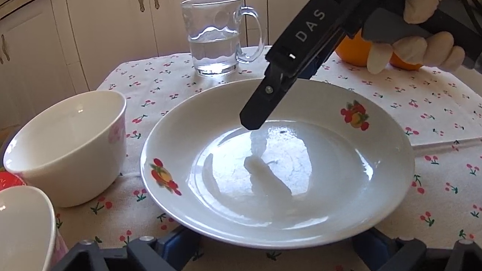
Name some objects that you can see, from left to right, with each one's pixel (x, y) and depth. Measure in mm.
- white bowl: [72, 151]; 128 mm
- orange fruit: [355, 51]; 346 mm
- orange fruit: [397, 63]; 370 mm

